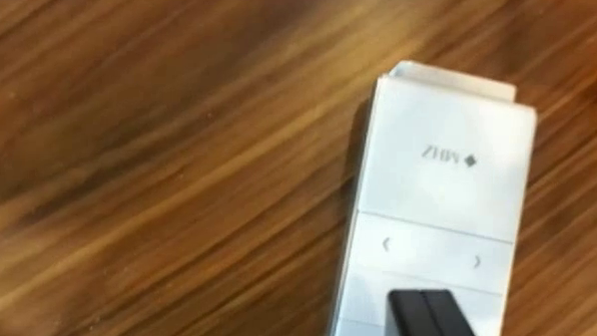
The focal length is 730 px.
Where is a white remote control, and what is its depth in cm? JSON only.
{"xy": [446, 175], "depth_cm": 19.2}
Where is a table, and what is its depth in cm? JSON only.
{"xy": [44, 196], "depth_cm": 19.3}
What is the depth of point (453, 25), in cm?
21.0
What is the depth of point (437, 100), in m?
0.19
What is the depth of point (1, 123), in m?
0.19
